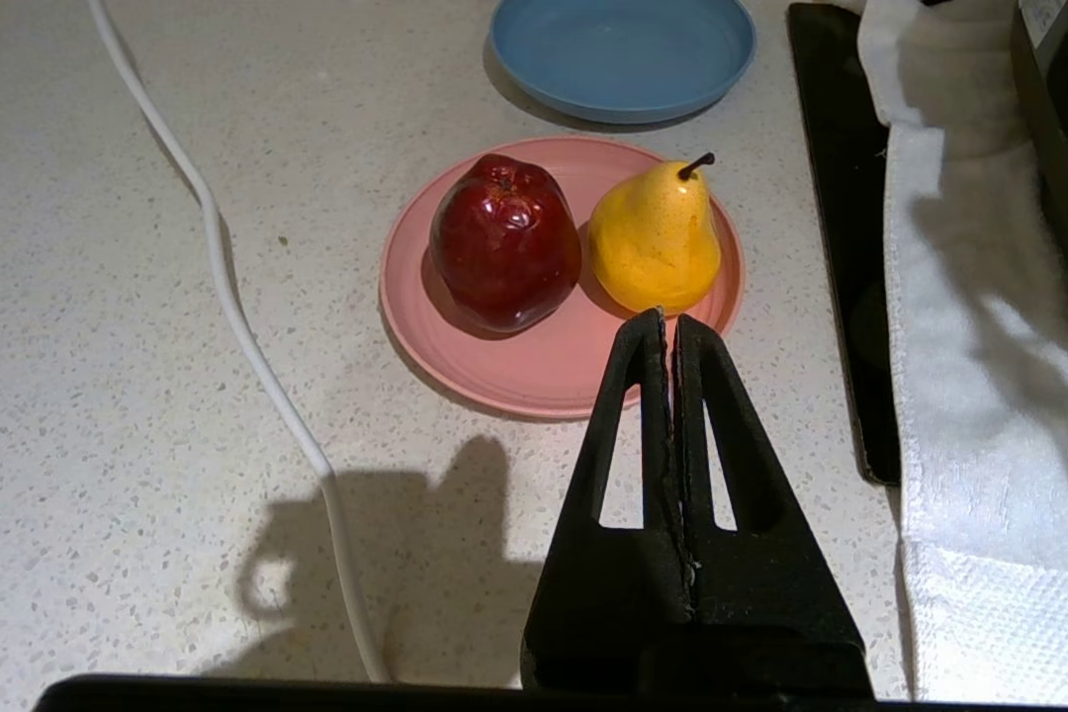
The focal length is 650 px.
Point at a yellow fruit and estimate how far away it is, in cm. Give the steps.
Location: (651, 228)
Edges: (590, 240), (714, 231)
Apparent size = sqrt((714 - 590)^2 + (240 - 231)^2) = 124 px
Actual size: about 6.3 cm
Depth = focal length * actual size / apparent size = 650 * 6.3 / 124 = 33.0 cm
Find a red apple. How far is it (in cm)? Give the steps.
Location: (505, 255)
Edges: (465, 175), (548, 312)
Apparent size = sqrt((548 - 465)^2 + (312 - 175)^2) = 160 px
Actual size: about 7.7 cm
Depth = focal length * actual size / apparent size = 650 * 7.7 / 160 = 31.3 cm
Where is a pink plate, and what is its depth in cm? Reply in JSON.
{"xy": [532, 372], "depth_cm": 33.8}
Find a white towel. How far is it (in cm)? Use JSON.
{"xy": [1064, 525], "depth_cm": 30.1}
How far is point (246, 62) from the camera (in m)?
0.48
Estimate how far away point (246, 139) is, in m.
0.43
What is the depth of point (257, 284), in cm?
36.8
